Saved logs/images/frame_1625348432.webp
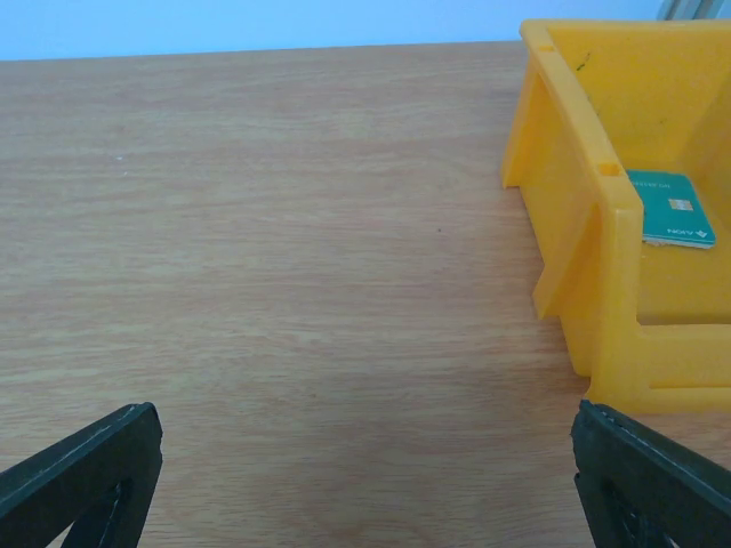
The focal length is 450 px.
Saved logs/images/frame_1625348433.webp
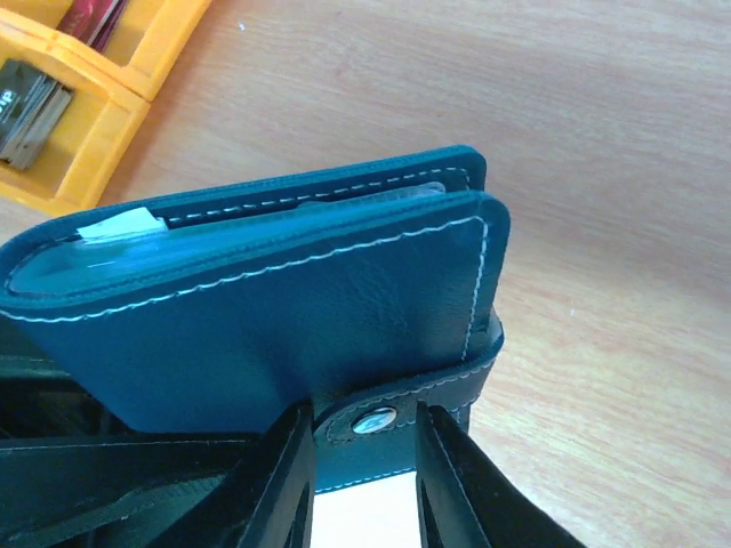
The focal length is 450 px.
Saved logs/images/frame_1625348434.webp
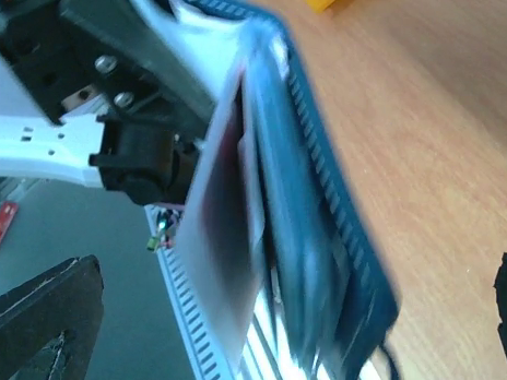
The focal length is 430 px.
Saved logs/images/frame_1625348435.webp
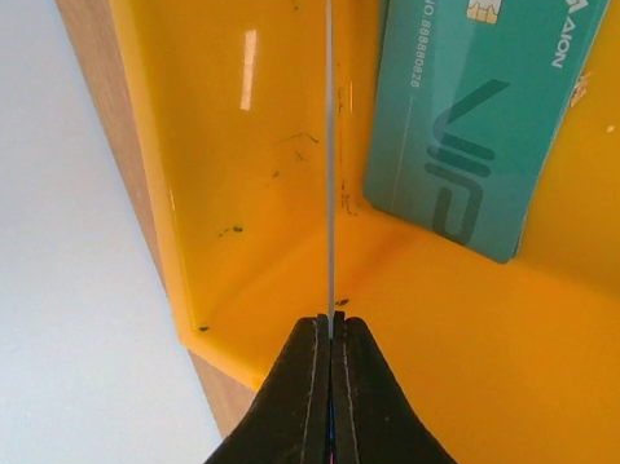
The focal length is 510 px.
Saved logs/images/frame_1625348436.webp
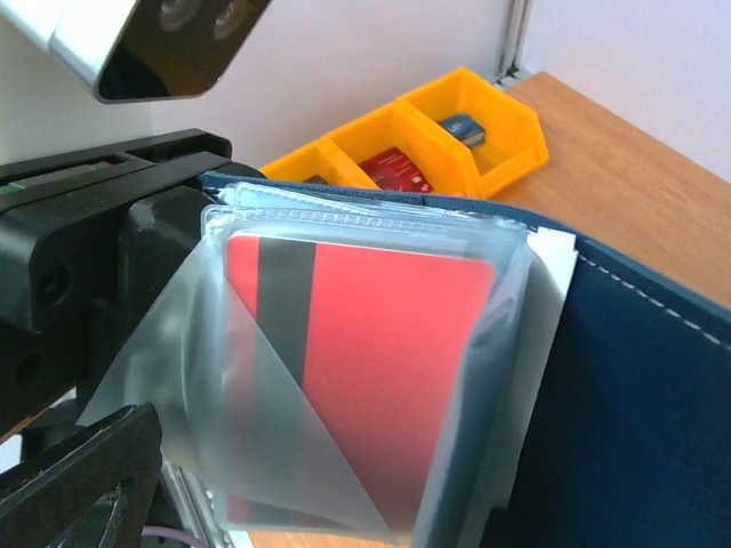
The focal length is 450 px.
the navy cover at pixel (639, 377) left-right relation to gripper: Right
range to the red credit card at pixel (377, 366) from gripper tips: 0.6 in
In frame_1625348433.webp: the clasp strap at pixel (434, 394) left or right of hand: Right
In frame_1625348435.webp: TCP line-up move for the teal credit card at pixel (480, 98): Right: 1.6 in, up: 1.1 in
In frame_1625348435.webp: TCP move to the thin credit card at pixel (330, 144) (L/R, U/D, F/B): Left: 0.0 in, up: 0.4 in, forward: 2.9 in
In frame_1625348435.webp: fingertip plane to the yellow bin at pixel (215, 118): 1.7 in
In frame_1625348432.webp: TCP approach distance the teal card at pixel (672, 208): 6.2 in
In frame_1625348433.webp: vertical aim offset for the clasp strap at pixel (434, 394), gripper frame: Up: 0.2 in
